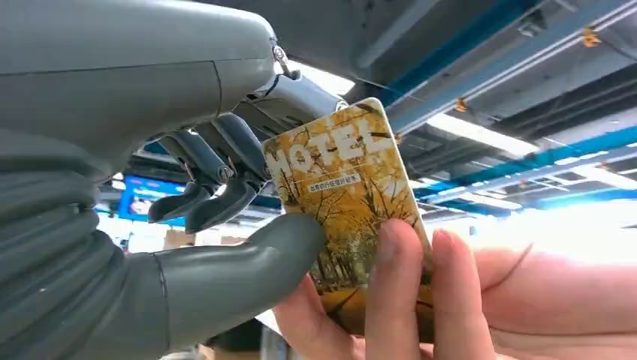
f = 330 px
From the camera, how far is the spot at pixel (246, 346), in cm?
82.8

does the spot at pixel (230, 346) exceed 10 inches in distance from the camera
yes

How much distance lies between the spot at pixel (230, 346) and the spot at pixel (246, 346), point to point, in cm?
4.1

